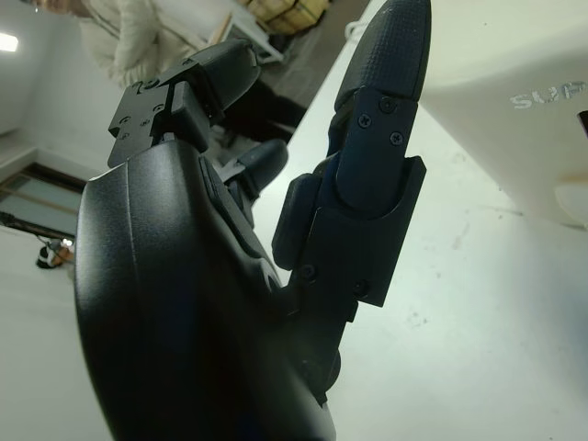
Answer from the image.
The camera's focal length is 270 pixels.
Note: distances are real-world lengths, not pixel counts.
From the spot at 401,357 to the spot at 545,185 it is 13.8 cm.
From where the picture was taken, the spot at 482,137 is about 10.3 cm away.
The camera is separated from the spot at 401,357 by 18.9 cm.
